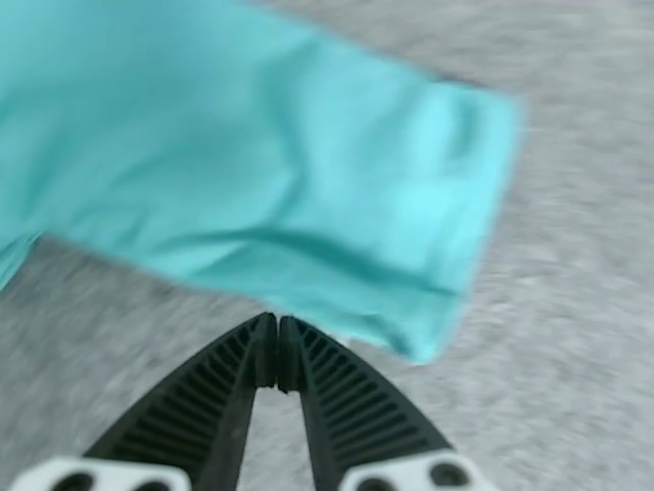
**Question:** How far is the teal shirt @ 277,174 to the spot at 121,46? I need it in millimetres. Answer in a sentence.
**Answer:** Taking depth into account, the teal shirt @ 277,174 and the spot at 121,46 are 96 mm apart.

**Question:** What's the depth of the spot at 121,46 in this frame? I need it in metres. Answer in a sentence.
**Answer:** The spot at 121,46 lies at roughly 0.223 m from the camera.

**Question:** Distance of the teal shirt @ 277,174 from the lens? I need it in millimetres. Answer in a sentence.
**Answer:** Looking through the camera, the teal shirt @ 277,174 is about 221 mm away.

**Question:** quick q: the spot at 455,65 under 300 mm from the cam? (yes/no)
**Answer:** yes

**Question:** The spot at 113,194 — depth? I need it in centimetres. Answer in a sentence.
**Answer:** Relative to the camera, the spot at 113,194 sits at a depth of 21.6 cm.

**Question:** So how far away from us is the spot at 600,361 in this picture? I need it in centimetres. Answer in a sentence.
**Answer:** Looking through the camera, the spot at 600,361 is about 23.0 cm away.

